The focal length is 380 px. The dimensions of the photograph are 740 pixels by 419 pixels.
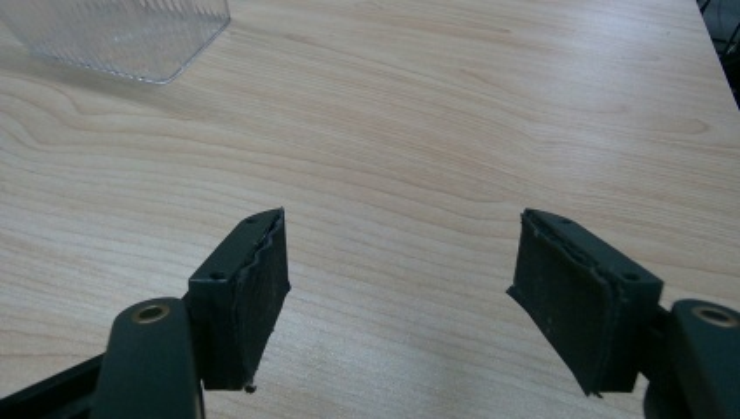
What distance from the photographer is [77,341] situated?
13.3cm

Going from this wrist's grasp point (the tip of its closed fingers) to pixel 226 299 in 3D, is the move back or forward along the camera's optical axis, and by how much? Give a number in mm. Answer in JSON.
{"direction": "back", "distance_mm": 45}

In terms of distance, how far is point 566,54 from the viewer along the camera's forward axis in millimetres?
245

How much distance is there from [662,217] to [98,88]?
0.981 feet

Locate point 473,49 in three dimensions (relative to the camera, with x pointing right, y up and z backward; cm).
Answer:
(6.8, 10.4, -24.6)

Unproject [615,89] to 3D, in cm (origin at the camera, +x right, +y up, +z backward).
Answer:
(14.7, 7.1, -22.6)

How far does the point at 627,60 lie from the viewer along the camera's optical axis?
0.803ft

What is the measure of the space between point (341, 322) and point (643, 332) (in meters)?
0.095

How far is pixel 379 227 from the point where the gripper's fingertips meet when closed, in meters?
0.052

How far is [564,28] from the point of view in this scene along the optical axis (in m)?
0.264

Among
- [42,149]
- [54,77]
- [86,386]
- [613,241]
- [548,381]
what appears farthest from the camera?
[54,77]

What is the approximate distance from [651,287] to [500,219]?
105 millimetres

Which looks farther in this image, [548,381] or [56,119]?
[56,119]

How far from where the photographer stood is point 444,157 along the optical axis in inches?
7.46

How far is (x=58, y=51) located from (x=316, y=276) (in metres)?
0.211

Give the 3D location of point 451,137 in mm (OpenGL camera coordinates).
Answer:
(43, 38, -198)

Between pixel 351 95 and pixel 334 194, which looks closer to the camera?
pixel 334 194

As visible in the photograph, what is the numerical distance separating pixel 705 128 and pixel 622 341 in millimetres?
210

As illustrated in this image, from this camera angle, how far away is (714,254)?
0.527ft

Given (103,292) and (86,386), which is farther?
(103,292)

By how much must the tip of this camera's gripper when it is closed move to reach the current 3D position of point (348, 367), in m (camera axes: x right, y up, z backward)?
(-0.016, -0.048, -0.018)

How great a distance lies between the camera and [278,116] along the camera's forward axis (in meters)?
0.204

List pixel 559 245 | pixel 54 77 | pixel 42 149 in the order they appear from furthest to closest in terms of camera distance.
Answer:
1. pixel 54 77
2. pixel 42 149
3. pixel 559 245

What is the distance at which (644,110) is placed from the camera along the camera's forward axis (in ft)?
0.706

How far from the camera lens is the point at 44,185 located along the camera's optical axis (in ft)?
0.566

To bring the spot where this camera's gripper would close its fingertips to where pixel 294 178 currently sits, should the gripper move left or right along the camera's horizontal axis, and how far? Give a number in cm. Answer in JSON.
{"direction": "left", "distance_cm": 4.4}

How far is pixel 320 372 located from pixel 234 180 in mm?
96
